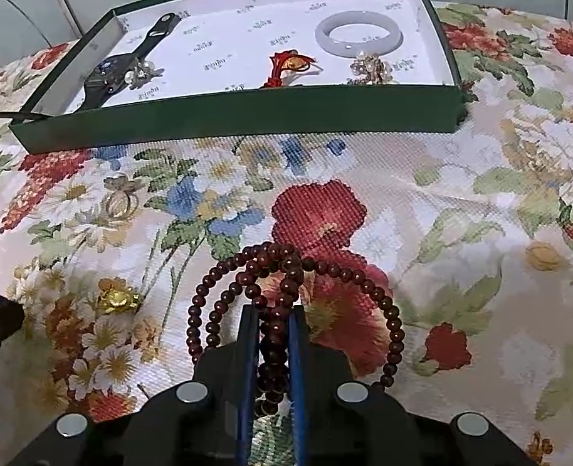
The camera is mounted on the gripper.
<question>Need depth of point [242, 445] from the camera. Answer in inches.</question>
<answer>2.7 inches</answer>
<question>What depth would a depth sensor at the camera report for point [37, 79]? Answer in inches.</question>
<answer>14.7 inches</answer>
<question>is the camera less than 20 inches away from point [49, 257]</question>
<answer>yes</answer>
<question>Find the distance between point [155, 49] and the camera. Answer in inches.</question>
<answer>13.1 inches</answer>
